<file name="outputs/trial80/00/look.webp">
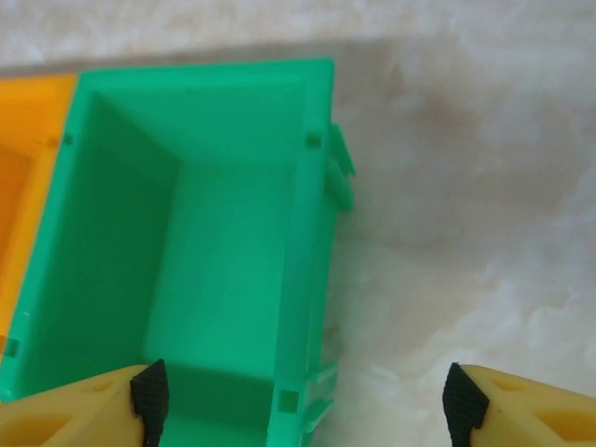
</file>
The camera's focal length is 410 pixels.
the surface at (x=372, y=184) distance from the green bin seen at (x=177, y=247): 11.5 cm
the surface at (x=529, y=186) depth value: 19.8 cm
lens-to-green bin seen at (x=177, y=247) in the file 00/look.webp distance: 23.6 cm
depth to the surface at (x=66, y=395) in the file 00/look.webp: 7.4 cm
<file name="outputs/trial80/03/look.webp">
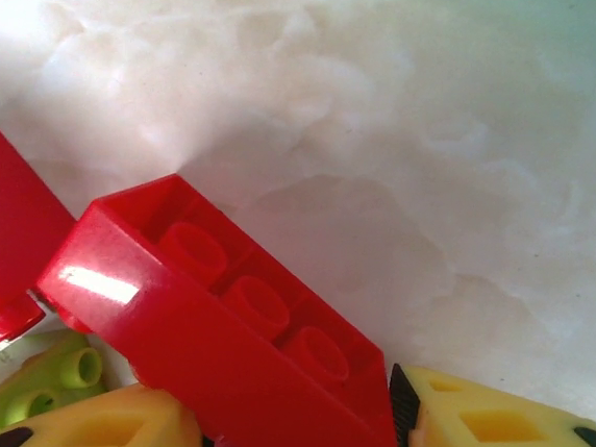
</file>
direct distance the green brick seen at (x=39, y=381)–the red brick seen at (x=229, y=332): 5.3 cm
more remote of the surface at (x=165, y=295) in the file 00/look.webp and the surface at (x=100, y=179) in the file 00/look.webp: The surface at (x=165, y=295) in the file 00/look.webp
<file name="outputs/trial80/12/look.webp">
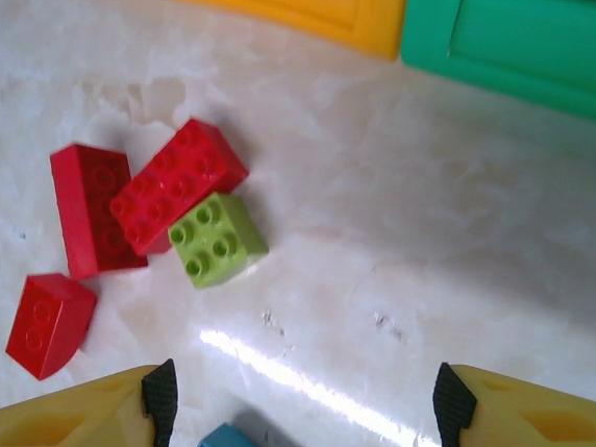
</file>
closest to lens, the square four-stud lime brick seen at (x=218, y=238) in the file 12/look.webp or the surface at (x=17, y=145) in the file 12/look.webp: The square four-stud lime brick seen at (x=218, y=238) in the file 12/look.webp
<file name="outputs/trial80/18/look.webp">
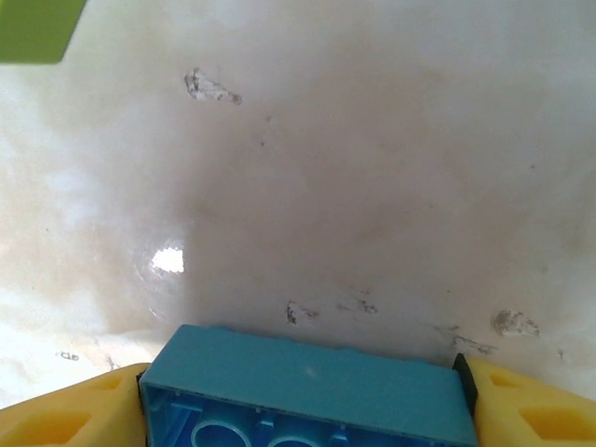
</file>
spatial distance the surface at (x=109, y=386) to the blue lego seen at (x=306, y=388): 3.9 cm
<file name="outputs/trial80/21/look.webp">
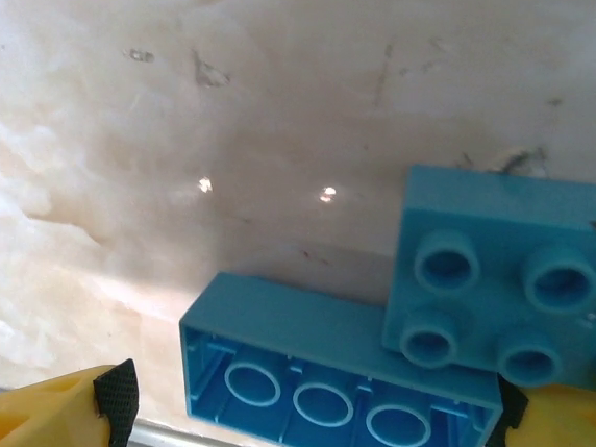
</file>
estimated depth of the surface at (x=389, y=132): 7.8 cm
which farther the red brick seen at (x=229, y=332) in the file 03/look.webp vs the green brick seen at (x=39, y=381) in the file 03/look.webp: The green brick
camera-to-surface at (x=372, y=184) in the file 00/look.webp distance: 22.0 cm
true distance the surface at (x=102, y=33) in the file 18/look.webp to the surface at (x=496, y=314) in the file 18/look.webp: 10.0 cm
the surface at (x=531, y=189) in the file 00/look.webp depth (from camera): 19.8 cm
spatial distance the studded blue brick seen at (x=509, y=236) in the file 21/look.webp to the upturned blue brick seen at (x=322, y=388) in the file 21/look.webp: 5.4 cm
